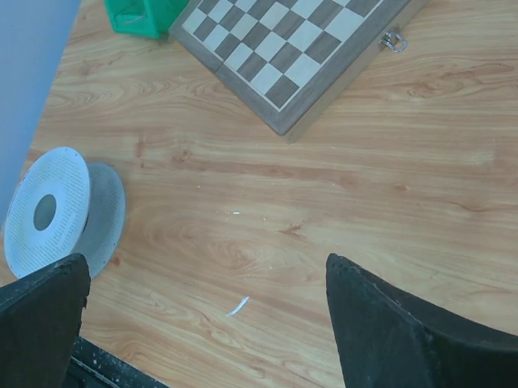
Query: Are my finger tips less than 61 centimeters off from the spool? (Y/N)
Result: Y
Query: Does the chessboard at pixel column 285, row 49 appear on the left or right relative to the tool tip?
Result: Hmm, right.
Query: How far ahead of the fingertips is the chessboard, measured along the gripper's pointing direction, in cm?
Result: The chessboard is 34.7 centimeters ahead.
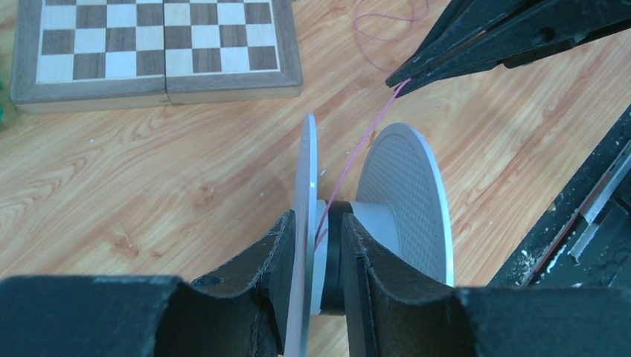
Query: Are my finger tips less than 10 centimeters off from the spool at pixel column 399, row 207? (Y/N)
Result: Y
